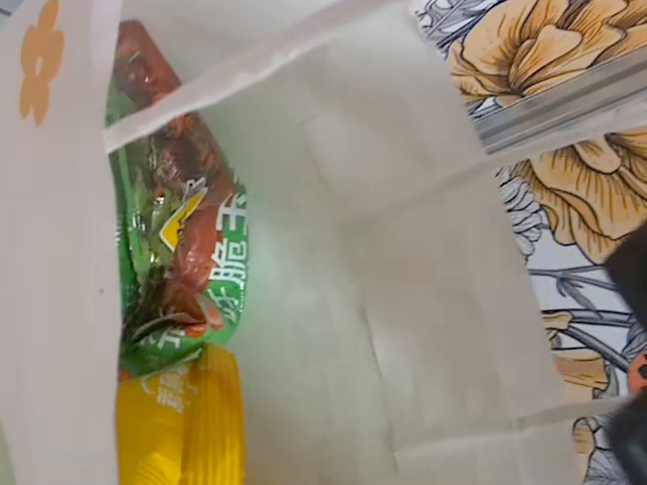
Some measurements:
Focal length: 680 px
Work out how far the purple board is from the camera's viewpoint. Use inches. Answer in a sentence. No purple board in view, so I can't say.
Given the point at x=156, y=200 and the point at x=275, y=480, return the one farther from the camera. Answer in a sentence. I'd go with the point at x=275, y=480.
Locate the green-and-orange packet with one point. x=181, y=231
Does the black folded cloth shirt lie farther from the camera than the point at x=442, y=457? I can't find the black folded cloth shirt in this picture.
